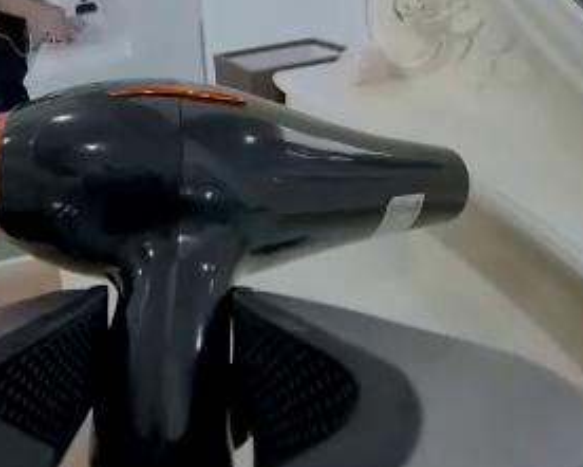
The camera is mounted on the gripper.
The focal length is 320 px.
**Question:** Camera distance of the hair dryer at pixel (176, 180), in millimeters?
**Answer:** ~99 mm

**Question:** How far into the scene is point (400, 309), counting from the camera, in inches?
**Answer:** ~10.7 in

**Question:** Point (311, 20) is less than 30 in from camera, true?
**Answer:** yes

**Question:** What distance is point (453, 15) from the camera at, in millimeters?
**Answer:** ~279 mm

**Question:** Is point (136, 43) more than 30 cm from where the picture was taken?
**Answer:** yes

